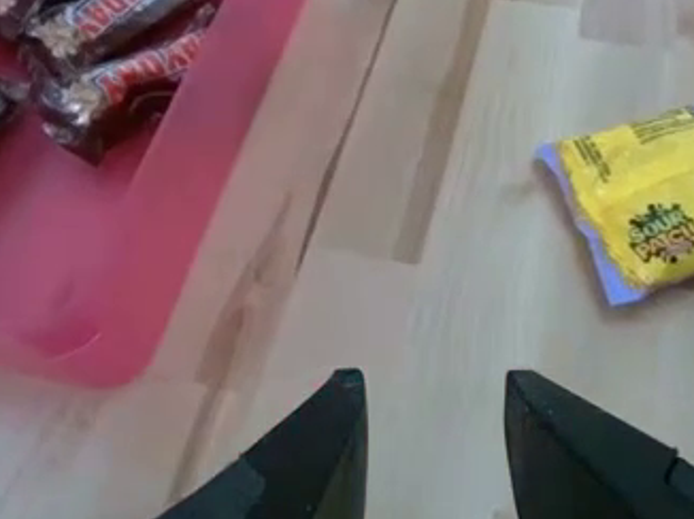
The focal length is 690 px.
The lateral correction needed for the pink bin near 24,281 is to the left.
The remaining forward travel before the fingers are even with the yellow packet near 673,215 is 14.3 centimeters.
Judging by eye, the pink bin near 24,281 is 26.5 centimeters from the camera.
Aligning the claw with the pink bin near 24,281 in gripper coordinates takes 14.6 centimeters to the left and 3.6 centimeters down.
